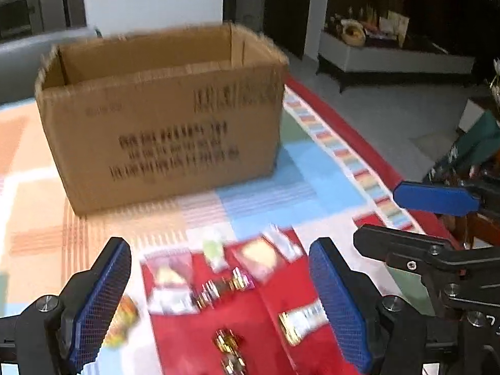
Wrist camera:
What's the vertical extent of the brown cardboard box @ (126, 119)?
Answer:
15 centimeters
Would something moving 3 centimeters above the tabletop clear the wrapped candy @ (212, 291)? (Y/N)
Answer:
Y
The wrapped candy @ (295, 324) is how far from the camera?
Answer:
23 centimeters
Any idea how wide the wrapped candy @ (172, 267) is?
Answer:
4 centimeters
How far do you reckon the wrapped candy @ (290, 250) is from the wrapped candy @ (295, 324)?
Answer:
8 centimeters
